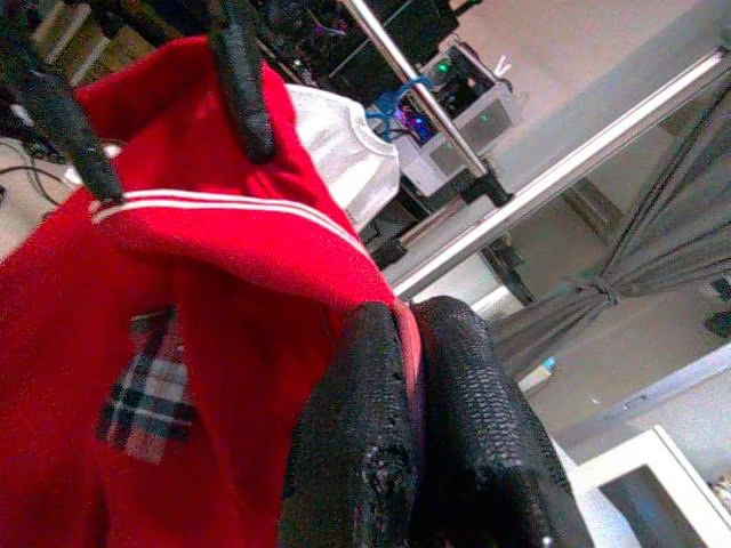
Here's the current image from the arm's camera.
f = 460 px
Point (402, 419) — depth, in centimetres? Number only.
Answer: 6.0
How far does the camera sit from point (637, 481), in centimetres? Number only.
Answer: 105.2
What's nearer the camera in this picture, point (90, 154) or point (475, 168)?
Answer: point (90, 154)
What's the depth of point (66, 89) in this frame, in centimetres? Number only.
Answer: 15.9
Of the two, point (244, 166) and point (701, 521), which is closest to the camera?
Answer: point (244, 166)
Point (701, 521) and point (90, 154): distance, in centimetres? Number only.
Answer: 127.6
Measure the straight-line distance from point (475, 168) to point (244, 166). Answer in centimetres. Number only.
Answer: 55.0
